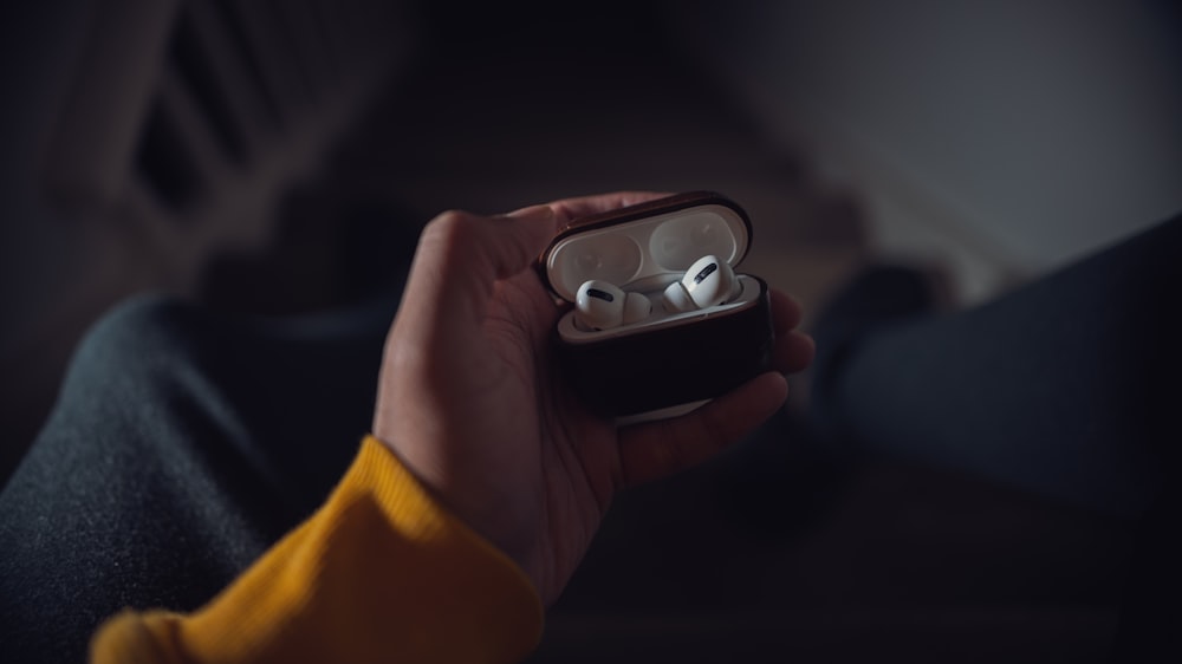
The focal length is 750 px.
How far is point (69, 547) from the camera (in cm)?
19.9
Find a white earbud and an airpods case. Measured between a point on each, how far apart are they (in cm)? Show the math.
White earbud: pixel (608, 306), depth ≈ 21.0 cm
Airpods case: pixel (664, 336), depth ≈ 20.8 cm
Difference in the image plane ≈ 1.8 cm
Depth difference = 21.0 - 20.8 = 0.2 cm
Distance = sqrt(difference in the image plane^2 + depth difference^2) = sqrt(1.8^2 + 0.2^2) = 1.8 cm
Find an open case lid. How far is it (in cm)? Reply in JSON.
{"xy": [645, 243], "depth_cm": 22.9}
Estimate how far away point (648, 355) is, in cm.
20.9
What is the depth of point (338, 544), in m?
0.165
